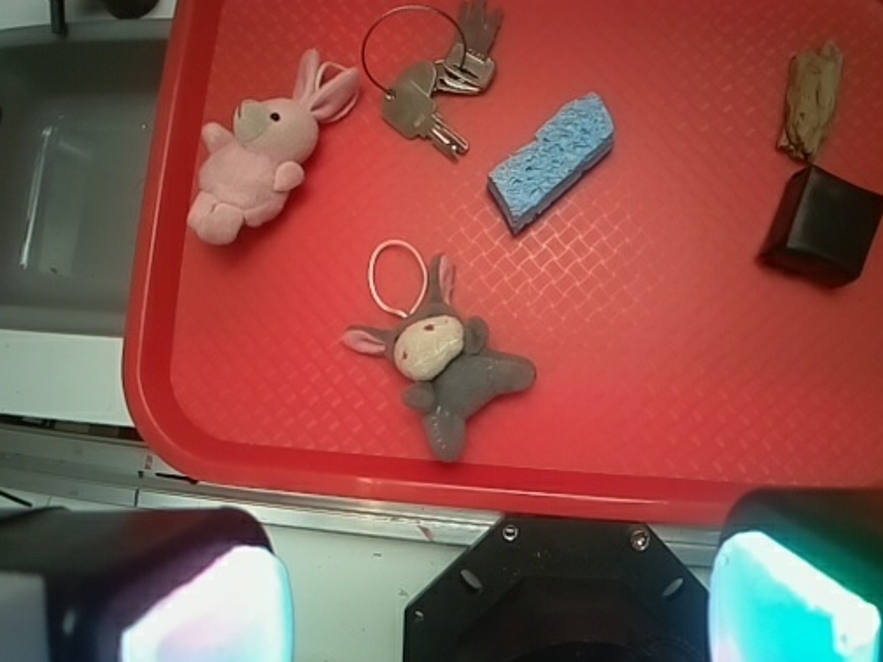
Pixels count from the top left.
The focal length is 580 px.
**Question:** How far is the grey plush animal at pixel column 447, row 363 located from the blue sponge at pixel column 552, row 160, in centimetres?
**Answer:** Straight line: 11.0 centimetres.

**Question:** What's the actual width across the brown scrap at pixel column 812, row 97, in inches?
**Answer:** 1.0 inches wide.

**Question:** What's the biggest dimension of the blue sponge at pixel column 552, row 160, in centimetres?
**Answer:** Probably 7.1 centimetres.

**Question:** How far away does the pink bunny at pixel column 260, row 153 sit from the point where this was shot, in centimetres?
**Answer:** Roughly 27.3 centimetres.

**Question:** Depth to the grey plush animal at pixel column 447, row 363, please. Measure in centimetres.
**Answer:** Around 25.9 centimetres.

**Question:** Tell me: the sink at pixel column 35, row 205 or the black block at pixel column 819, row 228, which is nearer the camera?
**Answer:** Pretty sure it's the black block.

